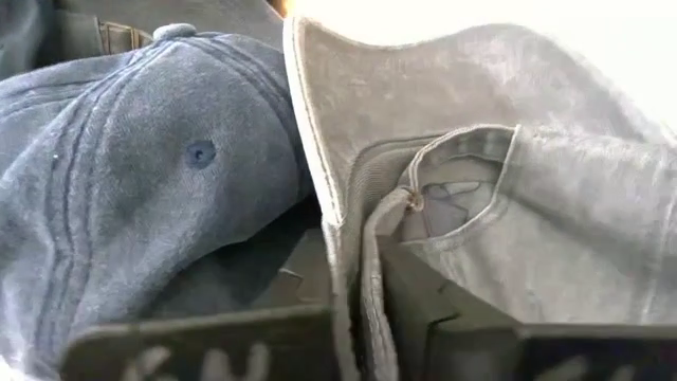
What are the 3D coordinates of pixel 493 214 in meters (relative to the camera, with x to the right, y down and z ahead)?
(0.083, 0.011, 0.187)

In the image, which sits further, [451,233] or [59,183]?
[451,233]

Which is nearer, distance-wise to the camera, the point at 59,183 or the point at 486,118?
the point at 59,183

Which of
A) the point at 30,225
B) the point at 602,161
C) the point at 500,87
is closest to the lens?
the point at 30,225

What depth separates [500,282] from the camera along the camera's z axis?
0.568 feet

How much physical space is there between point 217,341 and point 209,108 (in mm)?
113

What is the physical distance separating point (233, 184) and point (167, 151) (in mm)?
27

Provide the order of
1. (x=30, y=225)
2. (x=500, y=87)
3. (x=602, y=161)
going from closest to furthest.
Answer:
1. (x=30, y=225)
2. (x=602, y=161)
3. (x=500, y=87)

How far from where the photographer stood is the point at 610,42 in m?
0.216

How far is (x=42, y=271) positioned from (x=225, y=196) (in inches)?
2.50

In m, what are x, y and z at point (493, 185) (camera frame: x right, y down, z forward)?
(0.085, -0.004, 0.191)

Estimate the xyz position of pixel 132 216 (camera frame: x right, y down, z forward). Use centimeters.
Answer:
(-7.6, 0.8, 12.5)

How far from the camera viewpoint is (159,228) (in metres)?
0.124

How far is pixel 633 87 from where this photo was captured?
0.206 metres

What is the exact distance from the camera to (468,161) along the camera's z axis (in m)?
0.189

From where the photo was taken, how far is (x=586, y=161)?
0.173 meters

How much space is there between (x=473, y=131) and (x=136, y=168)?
15.9 centimetres

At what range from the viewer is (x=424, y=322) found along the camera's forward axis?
6.4cm

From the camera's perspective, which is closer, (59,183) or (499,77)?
(59,183)

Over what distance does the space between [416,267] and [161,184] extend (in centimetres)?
9.9

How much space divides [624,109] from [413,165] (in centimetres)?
13.0

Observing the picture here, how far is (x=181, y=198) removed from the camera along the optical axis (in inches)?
5.03

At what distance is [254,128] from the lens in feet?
0.457
